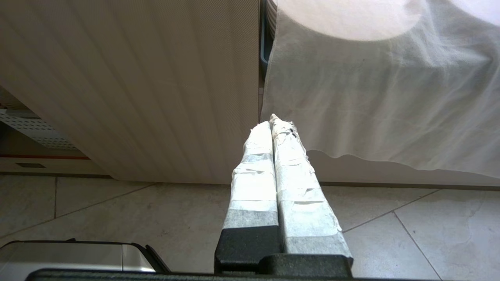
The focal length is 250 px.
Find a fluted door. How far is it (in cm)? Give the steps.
Position in the image: (136, 89)
Endpoints: (9, 92), (257, 92)
Size in the image = 257 - 9 = 248 px
Actual size: about 40.4 cm
Distance from the camera = focal length * actual size / size in the image = 250 * 40.4 / 248 = 40.7 cm
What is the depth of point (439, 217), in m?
0.688
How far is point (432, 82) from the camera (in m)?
0.369
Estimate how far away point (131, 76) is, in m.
0.364
